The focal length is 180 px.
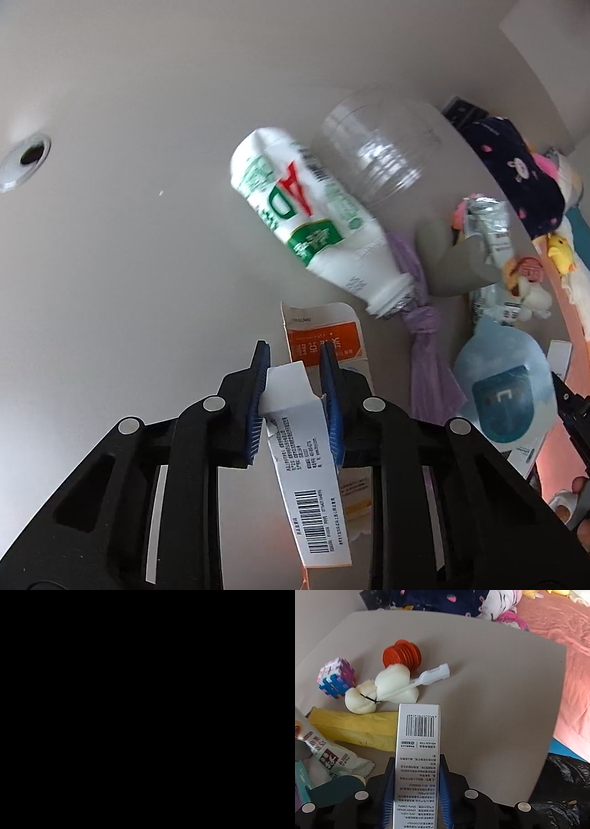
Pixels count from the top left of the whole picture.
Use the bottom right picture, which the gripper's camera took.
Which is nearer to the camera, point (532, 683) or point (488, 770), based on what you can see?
point (488, 770)

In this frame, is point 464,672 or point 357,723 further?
point 464,672

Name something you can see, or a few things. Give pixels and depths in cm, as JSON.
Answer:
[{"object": "ribbed disc", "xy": [402, 655], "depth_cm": 17.9}, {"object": "sponge brush", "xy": [385, 689], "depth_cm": 16.5}, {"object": "puzzle cube", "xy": [337, 678], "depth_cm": 19.0}, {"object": "table", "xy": [489, 674], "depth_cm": 19.2}]

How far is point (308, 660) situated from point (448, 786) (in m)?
0.41

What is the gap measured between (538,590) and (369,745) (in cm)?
128.3

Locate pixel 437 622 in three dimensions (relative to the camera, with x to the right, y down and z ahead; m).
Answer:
(-0.005, -0.141, 0.264)

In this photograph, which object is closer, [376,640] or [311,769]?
[311,769]

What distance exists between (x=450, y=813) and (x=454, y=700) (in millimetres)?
127

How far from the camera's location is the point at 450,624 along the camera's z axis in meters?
0.26

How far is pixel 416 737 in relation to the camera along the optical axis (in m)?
0.11

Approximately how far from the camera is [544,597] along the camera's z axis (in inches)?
30.56

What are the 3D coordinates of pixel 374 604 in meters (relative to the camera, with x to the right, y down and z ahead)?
(-0.189, -0.317, 0.429)

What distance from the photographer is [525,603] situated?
736mm

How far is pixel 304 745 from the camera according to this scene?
0.16m

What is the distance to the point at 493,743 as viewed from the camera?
15.3 centimetres

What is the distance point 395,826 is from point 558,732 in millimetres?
853

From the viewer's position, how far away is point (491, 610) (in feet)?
1.54

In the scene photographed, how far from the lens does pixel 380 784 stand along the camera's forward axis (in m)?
0.08
